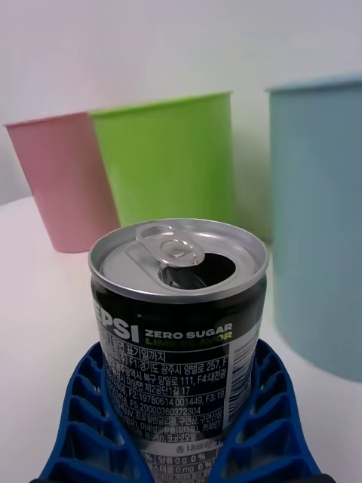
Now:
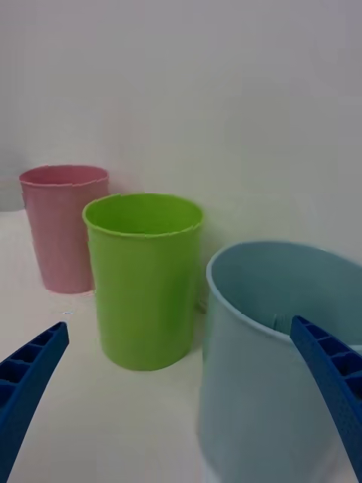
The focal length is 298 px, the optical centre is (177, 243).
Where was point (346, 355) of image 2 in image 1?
on the gripper
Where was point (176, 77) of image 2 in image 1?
out of view
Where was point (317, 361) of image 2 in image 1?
on the gripper
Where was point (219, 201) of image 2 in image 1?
[235, 94]
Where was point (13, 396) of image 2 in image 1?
on the gripper
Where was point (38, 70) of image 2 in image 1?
out of view
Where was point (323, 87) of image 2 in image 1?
out of view
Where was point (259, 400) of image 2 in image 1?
out of view
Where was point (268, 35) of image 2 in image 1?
out of view
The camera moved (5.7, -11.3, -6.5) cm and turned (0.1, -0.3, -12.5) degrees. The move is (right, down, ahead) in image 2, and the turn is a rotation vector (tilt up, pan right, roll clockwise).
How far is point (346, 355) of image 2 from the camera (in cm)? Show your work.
In image 1: it moves with the camera, so can't triangulate
Depth: about 10.8 cm
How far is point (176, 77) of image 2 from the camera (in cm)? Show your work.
In image 1: out of view, so can't triangulate
Depth: about 44.8 cm
